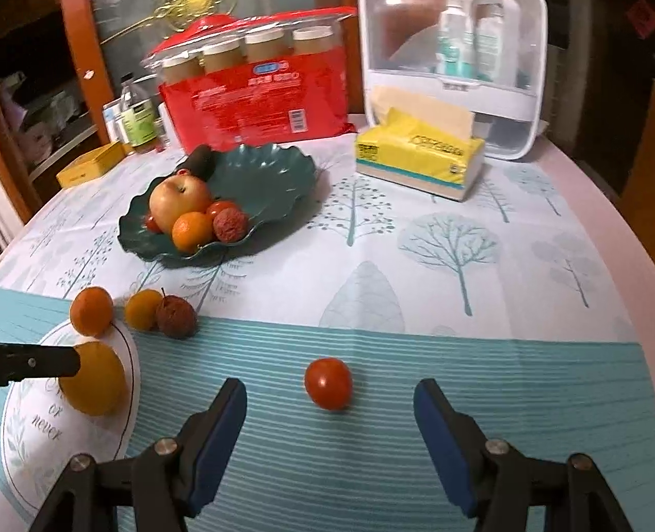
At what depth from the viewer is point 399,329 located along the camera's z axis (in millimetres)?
209

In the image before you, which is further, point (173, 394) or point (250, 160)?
point (250, 160)

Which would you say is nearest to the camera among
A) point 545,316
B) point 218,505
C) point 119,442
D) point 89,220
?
point 218,505

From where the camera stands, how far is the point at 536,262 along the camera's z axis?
0.242 metres

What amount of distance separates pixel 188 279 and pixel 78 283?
0.172m

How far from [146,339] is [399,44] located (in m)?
0.516

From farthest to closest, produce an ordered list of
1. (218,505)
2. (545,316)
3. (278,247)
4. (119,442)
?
1. (278,247)
2. (545,316)
3. (119,442)
4. (218,505)

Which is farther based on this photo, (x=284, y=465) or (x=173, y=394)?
(x=173, y=394)

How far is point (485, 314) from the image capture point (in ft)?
0.685

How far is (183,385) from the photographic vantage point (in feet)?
0.622

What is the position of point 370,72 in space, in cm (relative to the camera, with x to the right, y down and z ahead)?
(5.7, -26.6, 36.8)

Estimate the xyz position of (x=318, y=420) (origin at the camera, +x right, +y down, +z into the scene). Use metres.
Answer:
(-0.005, 0.089, 0.167)

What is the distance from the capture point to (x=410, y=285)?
0.237m

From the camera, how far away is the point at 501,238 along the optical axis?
10.59 inches

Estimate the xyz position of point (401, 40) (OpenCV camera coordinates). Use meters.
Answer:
(0.114, -0.362, 0.398)

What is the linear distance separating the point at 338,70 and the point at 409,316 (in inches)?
15.13

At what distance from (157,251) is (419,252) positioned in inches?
9.85

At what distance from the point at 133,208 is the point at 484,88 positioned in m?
0.473

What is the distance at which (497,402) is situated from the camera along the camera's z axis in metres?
0.159

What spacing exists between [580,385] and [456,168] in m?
0.231

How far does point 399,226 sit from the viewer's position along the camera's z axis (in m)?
0.292

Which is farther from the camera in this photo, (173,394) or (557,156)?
(557,156)

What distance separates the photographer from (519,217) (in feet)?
0.956
